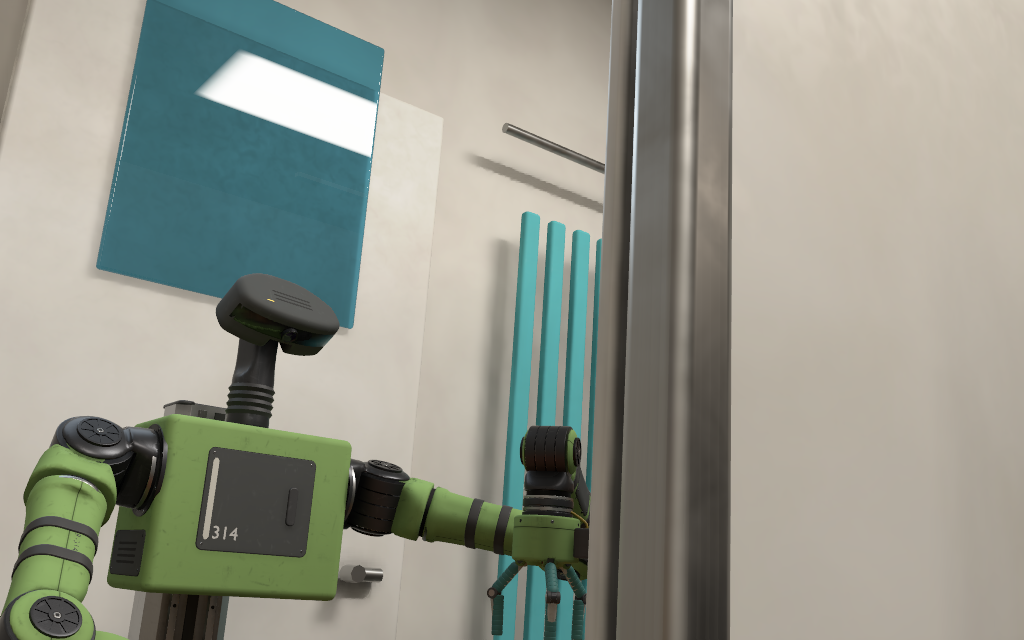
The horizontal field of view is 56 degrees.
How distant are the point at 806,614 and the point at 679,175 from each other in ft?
0.830

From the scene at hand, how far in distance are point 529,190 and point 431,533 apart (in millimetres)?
1441

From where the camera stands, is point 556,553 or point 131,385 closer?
point 556,553

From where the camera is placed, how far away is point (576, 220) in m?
2.787

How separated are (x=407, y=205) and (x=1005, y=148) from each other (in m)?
1.655

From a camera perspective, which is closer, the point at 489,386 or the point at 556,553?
the point at 556,553

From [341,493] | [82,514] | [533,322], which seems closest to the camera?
[82,514]

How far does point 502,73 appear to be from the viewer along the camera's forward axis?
270.6cm

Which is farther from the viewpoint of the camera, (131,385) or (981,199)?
(131,385)

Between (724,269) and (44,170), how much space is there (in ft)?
5.530

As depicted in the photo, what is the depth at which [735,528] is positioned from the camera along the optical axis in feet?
1.627

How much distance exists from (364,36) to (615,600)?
7.243ft

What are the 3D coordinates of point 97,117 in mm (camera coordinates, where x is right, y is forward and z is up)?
(-809, 1874, 395)

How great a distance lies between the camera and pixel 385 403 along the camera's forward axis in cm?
216.4

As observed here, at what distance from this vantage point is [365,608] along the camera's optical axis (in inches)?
80.60

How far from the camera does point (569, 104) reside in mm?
2852

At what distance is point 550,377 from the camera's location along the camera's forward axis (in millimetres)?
2469

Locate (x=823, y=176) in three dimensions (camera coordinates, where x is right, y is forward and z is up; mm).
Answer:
(196, 605, 90)

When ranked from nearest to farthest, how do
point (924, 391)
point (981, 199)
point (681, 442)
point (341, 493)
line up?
point (681, 442) → point (924, 391) → point (981, 199) → point (341, 493)

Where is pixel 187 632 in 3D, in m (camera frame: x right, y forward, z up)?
(-0.471, 1.392, -0.453)

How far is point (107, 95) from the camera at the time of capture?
74.54 inches

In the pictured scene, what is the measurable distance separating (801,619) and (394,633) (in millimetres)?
1697

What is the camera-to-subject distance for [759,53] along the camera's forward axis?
584 millimetres
